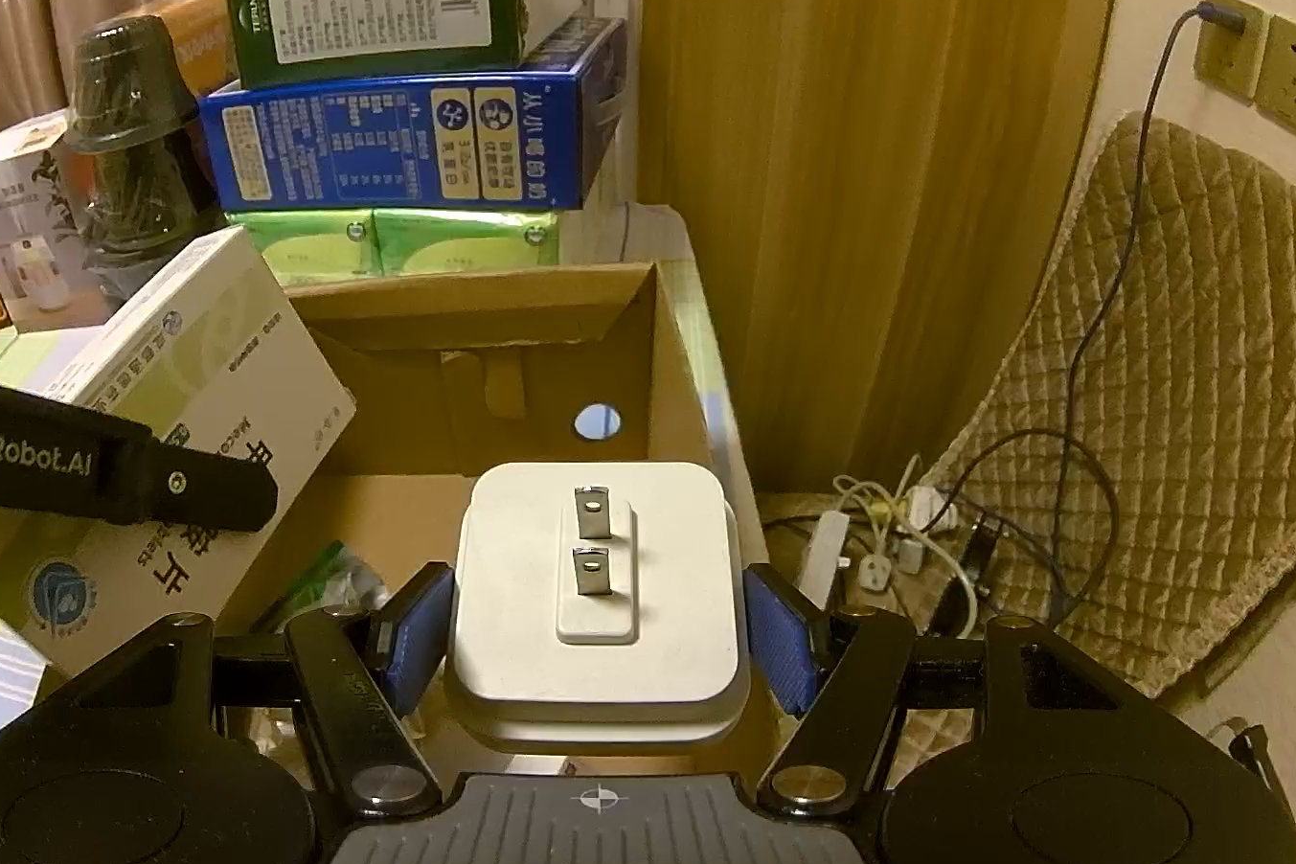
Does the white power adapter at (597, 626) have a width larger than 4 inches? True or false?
false

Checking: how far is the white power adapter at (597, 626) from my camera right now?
4.4 inches

